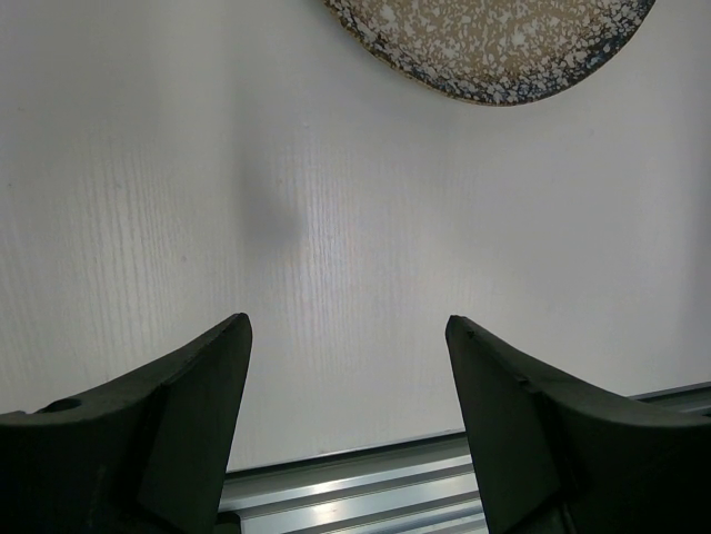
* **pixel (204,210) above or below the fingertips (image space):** above
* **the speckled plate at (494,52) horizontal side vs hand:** right
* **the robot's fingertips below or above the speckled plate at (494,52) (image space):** below
